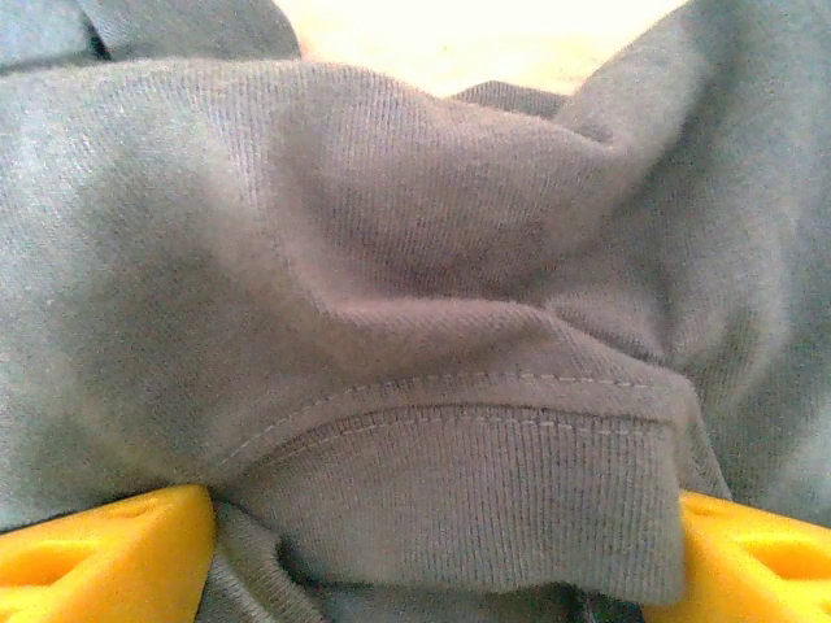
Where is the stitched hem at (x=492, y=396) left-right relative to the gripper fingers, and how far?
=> 1.0 centimetres right
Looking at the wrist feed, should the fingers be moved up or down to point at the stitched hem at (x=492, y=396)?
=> up
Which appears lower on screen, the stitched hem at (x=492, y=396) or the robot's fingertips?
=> the robot's fingertips
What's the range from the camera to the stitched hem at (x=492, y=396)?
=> around 7.4 centimetres
